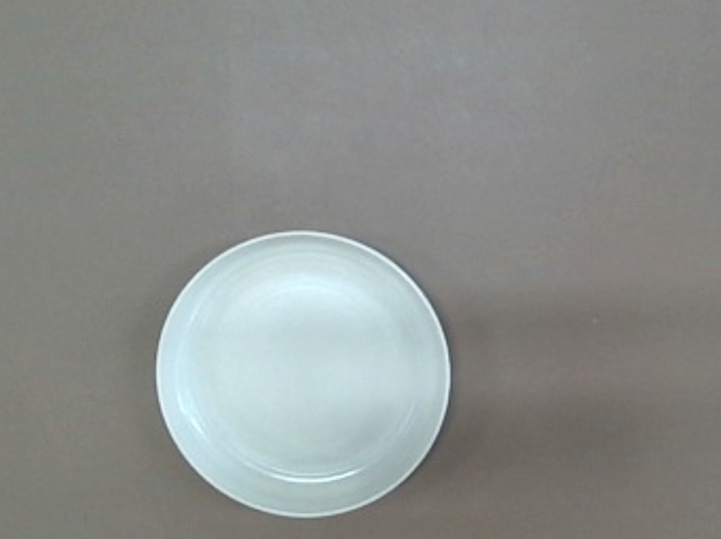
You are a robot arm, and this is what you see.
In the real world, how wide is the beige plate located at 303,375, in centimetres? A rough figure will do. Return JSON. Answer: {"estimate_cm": 20}
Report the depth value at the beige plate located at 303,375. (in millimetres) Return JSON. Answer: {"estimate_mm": 572}
